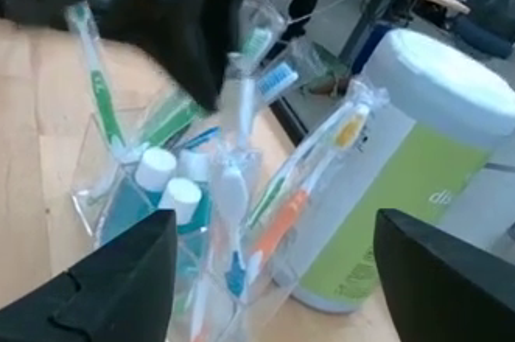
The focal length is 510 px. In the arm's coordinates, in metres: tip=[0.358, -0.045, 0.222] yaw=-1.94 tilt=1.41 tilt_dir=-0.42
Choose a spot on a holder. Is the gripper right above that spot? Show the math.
Holder: at (192, 280)
Spot straight below the gripper: below the picture
Error right in the picture: about 0.028 m
Error up in the picture: about 0.151 m
Picture right, in the arm's axes = (cos(yaw), sin(yaw)) = (cos(-1.94), sin(-1.94)) = (-0.361, -0.933)
Picture up, in the arm's axes = (-sin(yaw), cos(yaw)) = (0.933, -0.361)
Move = error right * picture right + error up * picture up = 0.028 * (-0.361, -0.933) + 0.151 * (0.933, -0.361) = (0.131, -0.081) m
Goal = tip + move = (0.358, -0.045) + (0.131, -0.081) = (0.489, -0.126) m
Distance to move = sqrt(0.131^2 + (-0.081)^2) = 0.154 m
Lined up (within 0.02 m)? 0.154 >= 0.02, so no
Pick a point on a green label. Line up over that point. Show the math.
Green label: at (395, 171)
Spot straight below the gripper: below the picture
Error right in the picture: about 0.135 m
Error up in the picture: about 0.196 m
Picture right, in the arm's axes = (cos(yaw), sin(yaw)) = (cos(-1.94), sin(-1.94)) = (-0.361, -0.933)
Picture up, in the arm's axes = (-sin(yaw), cos(yaw)) = (0.933, -0.361)
Move = error right * picture right + error up * picture up = 0.135 * (-0.361, -0.933) + 0.196 * (0.933, -0.361) = (0.134, -0.197) m
Goal = tip + move = (0.358, -0.045) + (0.134, -0.197) = (0.492, -0.242) m
Distance to move = sqrt(0.134^2 + (-0.197)^2) = 0.238 m
Lined up already (within 0.02 m)? 0.238 >= 0.02, so no
